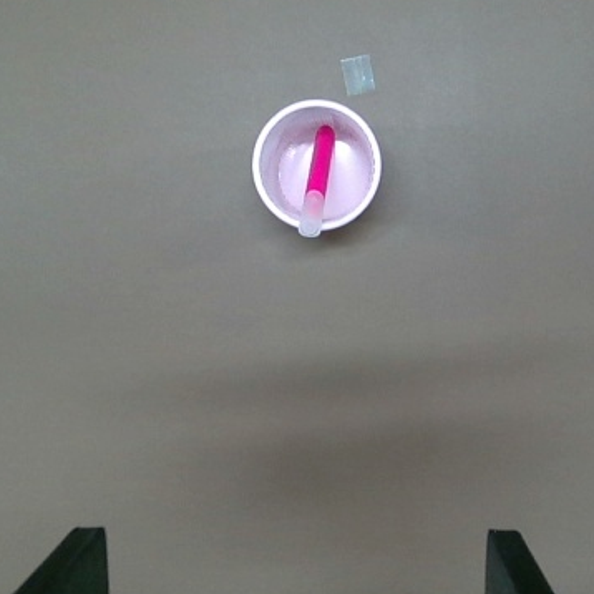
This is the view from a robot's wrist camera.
How far does the hand have to reach forward to get level with the pink marker?

29.8 cm.

Gripper vs the pink marker in the camera picture: move up or move down to point straight at it?

Up.

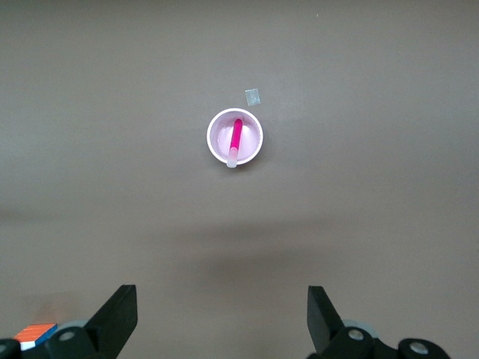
How far does the hand have to reach forward to get level with the pink marker?

36.7 cm.

Gripper vs the pink marker in the camera picture: move up or move down to point straight at it?

Up.

